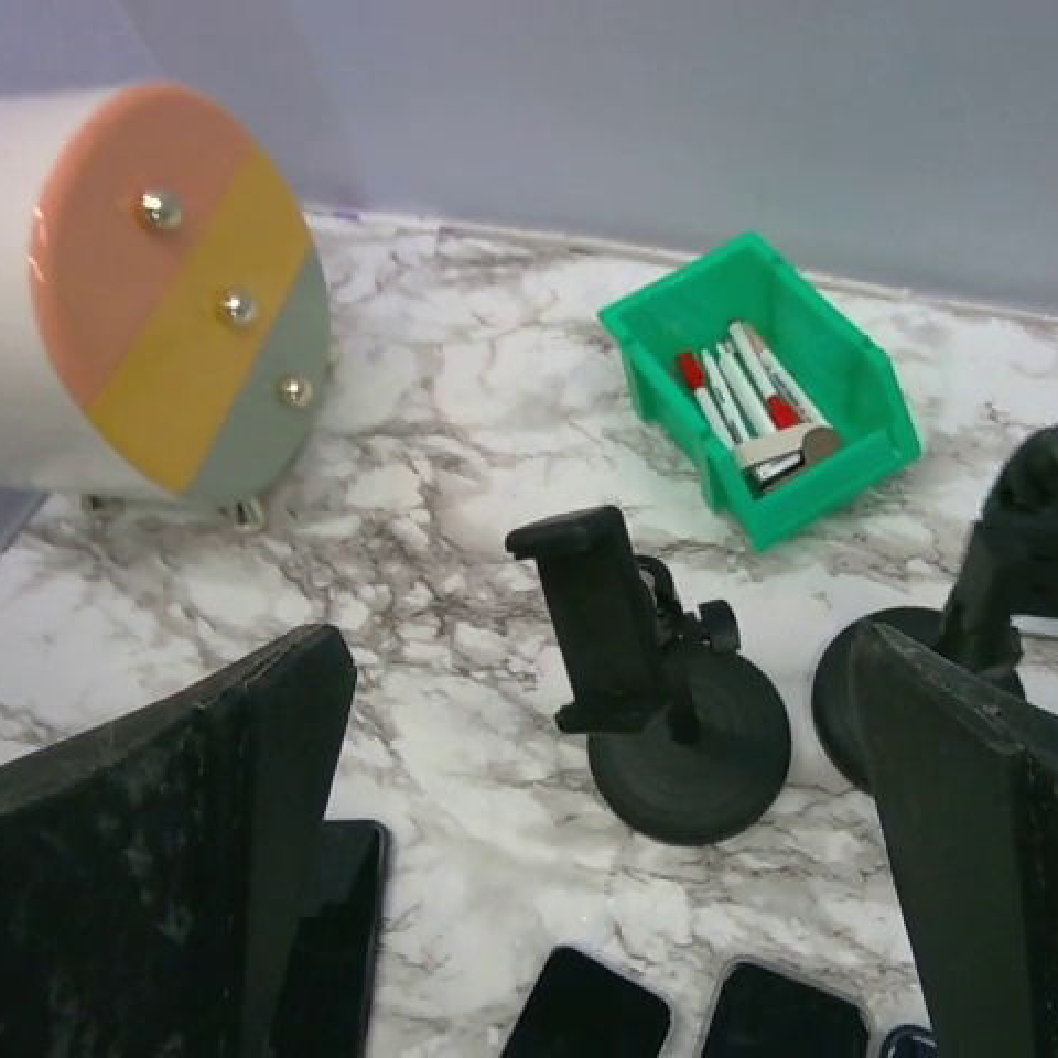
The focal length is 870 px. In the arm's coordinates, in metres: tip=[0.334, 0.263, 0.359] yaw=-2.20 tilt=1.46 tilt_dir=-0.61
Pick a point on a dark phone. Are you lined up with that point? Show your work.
Dark phone: at (325, 1001)
Where the gripper would land if lowered vertically: (721, 946)
Offset right in the image ≈ -0.204 m
Offset up in the image ≈ -0.022 m
Image right, in the arm's axes = (cos(yaw), sin(yaw)) = (cos(-2.20), sin(-2.20)) = (-0.589, -0.808)
Image up, in the arm's axes = (-sin(yaw), cos(yaw)) = (0.808, -0.589)
Move = offset right × image right + offset up × image up = -0.204 × (-0.589, -0.808) + (-0.022) × (0.808, -0.589) = (0.102, 0.178) m
New position = tip + move = (0.334, 0.263) + (0.102, 0.178) = (0.436, 0.441) m
Length of the move = √(0.102² + 0.178²) = 0.205 m
Lined up (within 0.02 m)? 0.205 ≥ 0.02, so no
